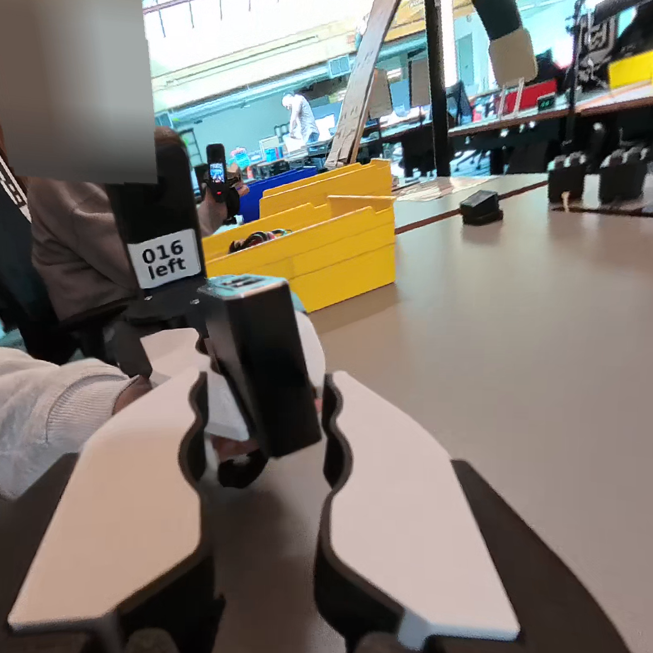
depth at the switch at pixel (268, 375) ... 0.139m
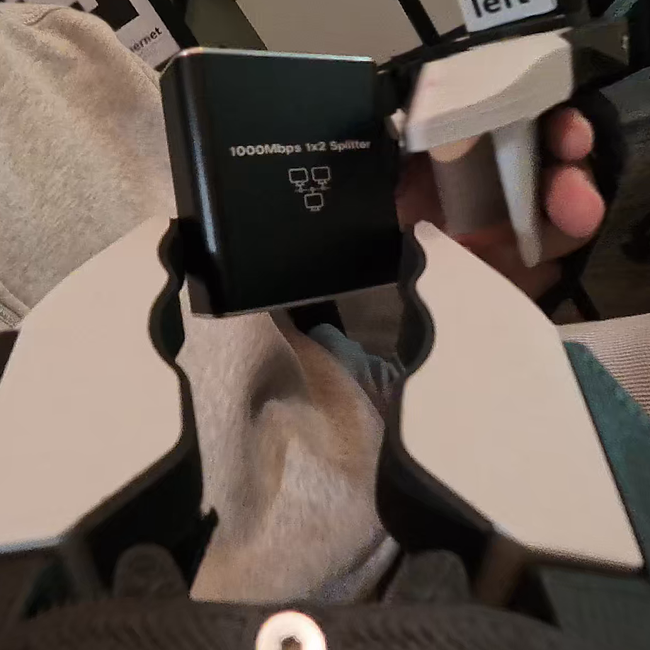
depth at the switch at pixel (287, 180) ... 0.123m
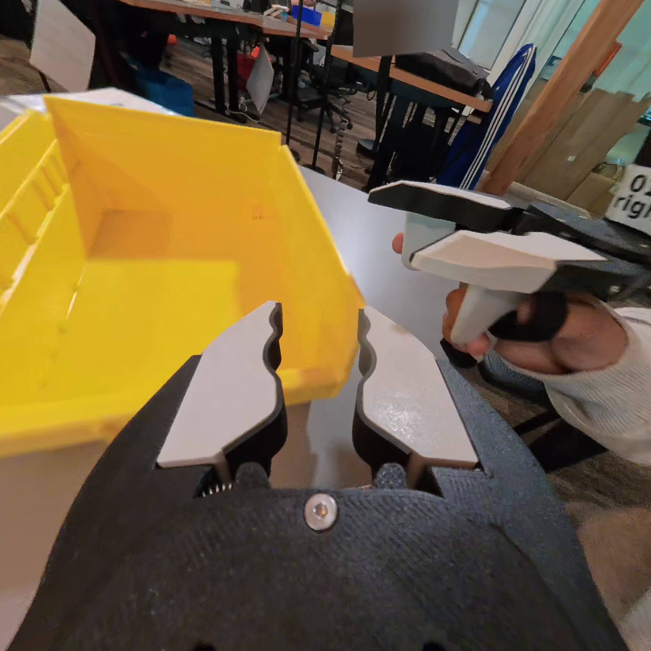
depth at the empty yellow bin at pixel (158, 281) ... 0.269m
